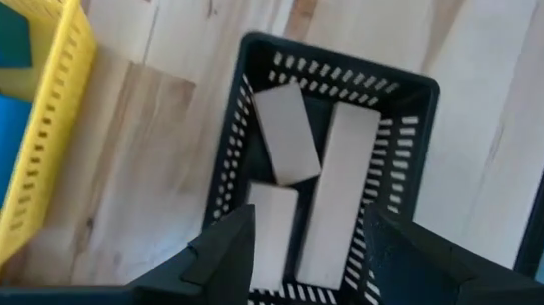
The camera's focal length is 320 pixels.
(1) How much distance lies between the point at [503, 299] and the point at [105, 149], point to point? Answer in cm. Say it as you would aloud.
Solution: Twenty-two centimetres
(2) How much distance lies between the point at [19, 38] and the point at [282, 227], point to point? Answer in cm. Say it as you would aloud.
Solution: Nineteen centimetres
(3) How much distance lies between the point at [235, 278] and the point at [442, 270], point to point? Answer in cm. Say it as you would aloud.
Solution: Five centimetres
